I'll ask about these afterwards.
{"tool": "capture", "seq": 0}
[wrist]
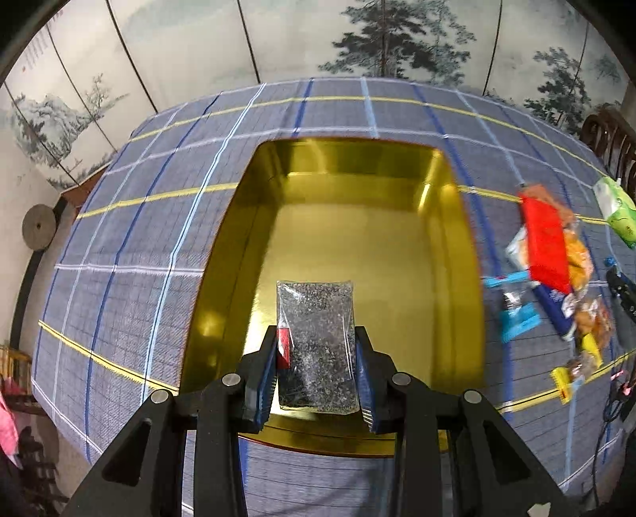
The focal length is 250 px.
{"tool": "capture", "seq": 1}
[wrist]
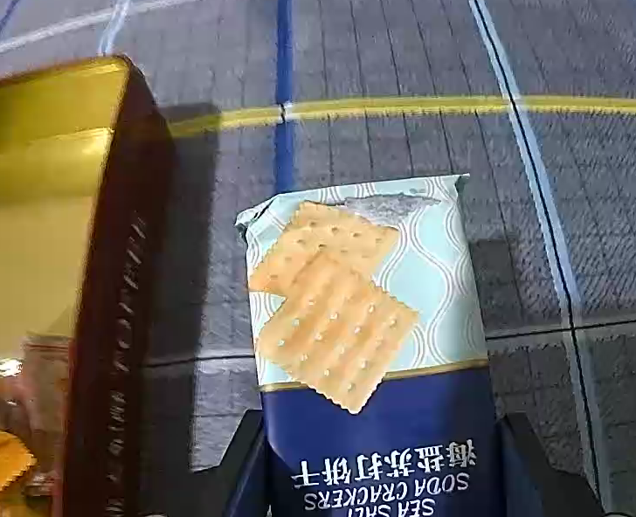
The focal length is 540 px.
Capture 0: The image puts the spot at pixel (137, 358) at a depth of 17.3 cm.
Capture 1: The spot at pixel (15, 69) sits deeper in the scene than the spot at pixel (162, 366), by 9.4 cm.
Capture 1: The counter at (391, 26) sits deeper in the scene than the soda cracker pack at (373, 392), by 14.6 cm.
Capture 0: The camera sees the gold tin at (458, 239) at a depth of 16.4 cm.
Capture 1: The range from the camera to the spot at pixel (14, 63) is 28.4 cm.
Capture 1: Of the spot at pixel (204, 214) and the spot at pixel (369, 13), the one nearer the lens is the spot at pixel (204, 214).
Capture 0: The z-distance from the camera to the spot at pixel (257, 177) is 21.0 cm.
